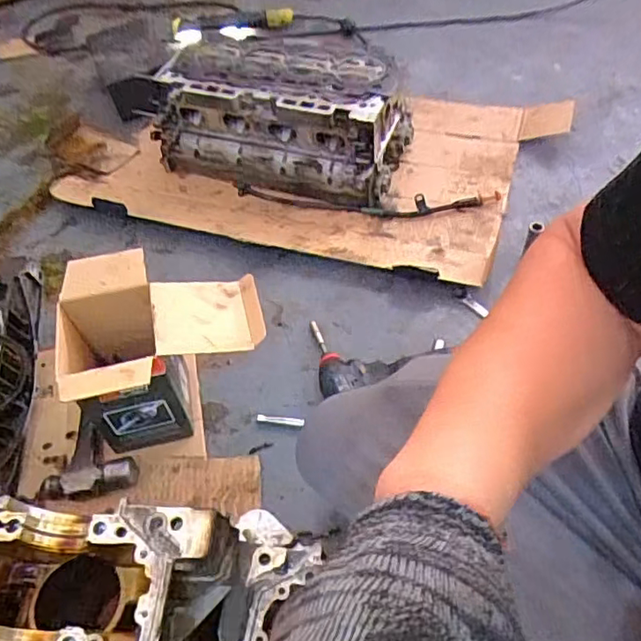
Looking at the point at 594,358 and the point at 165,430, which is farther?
the point at 165,430

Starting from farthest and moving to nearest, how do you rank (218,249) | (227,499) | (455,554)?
(218,249), (227,499), (455,554)

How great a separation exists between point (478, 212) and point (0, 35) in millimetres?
1457

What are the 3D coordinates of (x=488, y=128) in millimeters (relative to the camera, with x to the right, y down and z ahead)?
(341, -390, 1197)

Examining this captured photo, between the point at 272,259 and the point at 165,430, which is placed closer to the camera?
the point at 165,430

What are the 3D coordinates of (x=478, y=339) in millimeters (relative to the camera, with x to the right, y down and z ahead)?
(93, 11, 347)

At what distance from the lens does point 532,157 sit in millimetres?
1139

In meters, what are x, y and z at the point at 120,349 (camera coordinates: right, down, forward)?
(-0.280, 0.040, 0.823)

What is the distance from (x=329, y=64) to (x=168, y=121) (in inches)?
13.06

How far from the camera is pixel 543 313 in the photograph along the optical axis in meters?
0.346

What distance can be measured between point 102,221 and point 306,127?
0.421 metres

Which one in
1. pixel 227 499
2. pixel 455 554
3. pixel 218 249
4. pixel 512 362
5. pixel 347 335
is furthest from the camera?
pixel 218 249

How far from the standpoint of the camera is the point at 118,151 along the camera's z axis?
1.276m

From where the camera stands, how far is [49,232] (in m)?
1.134

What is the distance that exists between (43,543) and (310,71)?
87.1 cm

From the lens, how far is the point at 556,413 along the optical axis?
0.316 meters

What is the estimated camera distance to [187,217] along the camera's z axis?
1096mm

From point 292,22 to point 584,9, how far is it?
2.472 ft

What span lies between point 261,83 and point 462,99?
49.0 centimetres

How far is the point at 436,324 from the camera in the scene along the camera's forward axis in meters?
0.941

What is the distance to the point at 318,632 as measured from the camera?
19.2 centimetres

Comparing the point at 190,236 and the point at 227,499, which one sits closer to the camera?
the point at 227,499

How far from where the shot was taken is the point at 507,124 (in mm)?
1187
